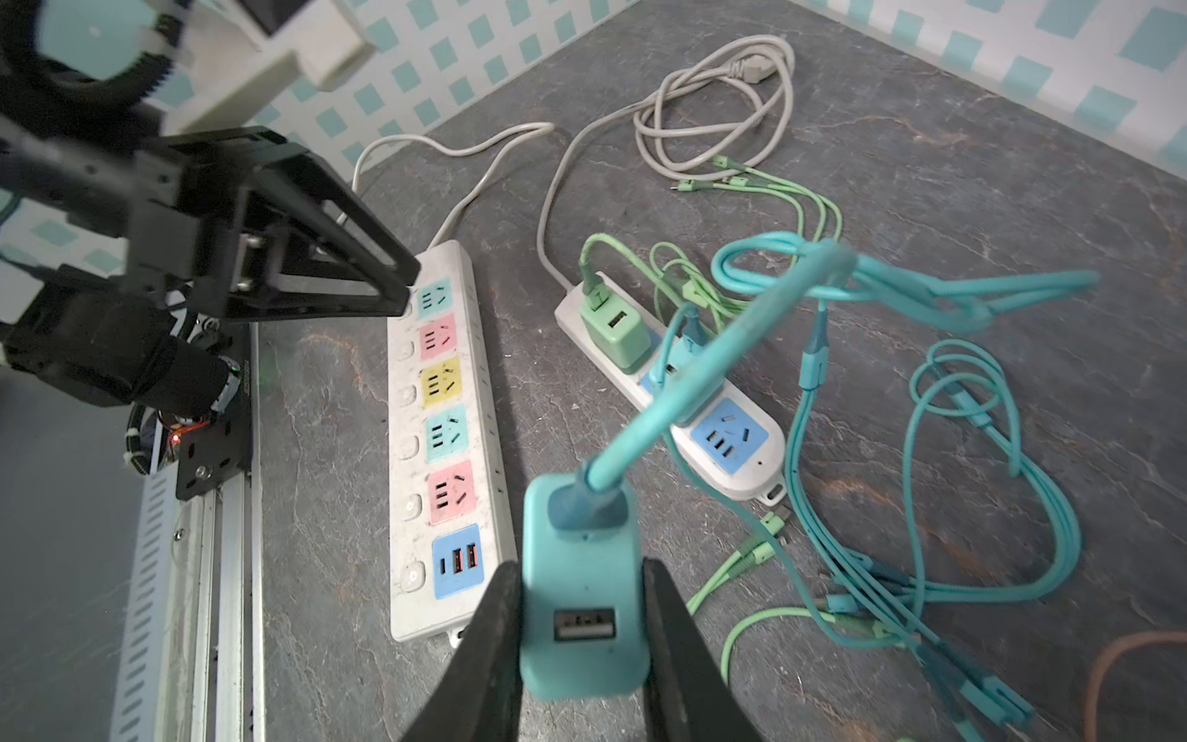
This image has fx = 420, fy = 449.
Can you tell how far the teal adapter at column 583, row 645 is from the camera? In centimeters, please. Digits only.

7.9

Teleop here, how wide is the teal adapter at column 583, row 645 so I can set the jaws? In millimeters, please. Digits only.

24

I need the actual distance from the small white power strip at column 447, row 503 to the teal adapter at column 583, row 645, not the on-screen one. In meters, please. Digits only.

0.227

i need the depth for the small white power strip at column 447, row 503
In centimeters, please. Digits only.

28.2

